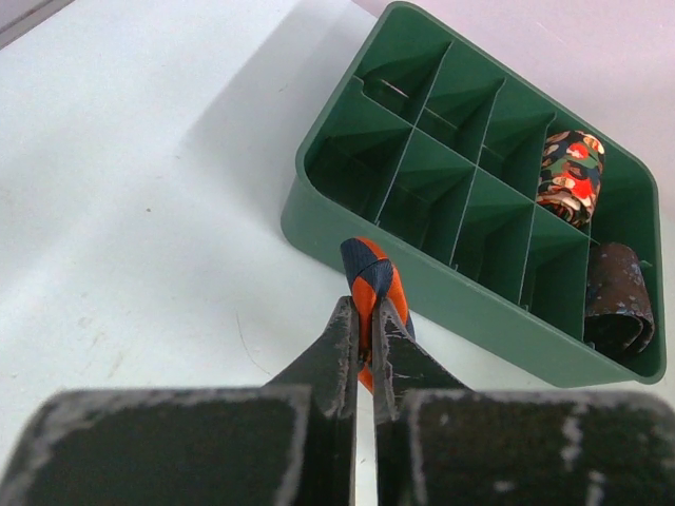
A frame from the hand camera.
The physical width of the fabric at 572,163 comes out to 0.049 metres.
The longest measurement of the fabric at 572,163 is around 0.079 metres.
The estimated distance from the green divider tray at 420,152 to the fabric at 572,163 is 0.130 metres.
